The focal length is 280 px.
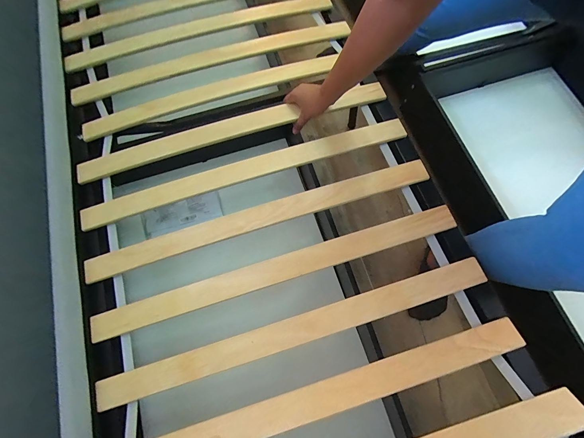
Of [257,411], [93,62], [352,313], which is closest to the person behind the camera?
[257,411]

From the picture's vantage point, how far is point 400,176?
598 millimetres

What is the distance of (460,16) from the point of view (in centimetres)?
60.4

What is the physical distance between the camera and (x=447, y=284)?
1.695 feet

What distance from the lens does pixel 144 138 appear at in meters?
0.739

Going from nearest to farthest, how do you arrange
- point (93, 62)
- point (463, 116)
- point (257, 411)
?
point (257, 411)
point (93, 62)
point (463, 116)

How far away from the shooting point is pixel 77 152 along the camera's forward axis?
2.116 ft

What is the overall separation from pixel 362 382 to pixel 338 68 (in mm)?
560

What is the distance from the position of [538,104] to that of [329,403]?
110.8cm

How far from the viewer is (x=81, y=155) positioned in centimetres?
65.5

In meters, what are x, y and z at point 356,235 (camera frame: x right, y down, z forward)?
(0.129, 0.034, 0.555)

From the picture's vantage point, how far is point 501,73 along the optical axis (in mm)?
907

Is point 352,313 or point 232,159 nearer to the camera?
point 352,313

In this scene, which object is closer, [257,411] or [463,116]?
[257,411]

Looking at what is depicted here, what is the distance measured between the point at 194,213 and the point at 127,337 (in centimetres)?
37.5

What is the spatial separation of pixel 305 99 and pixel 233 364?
1.803 feet

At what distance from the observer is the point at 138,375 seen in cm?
49.0

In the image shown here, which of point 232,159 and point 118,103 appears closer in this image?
point 118,103

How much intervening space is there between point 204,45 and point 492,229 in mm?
848

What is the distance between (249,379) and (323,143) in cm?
60.0

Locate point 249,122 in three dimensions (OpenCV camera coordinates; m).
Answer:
(-0.099, -0.227, 0.653)

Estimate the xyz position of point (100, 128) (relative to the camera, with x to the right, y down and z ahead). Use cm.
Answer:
(-43.7, -20.6, 63.7)

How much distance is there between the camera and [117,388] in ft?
1.589
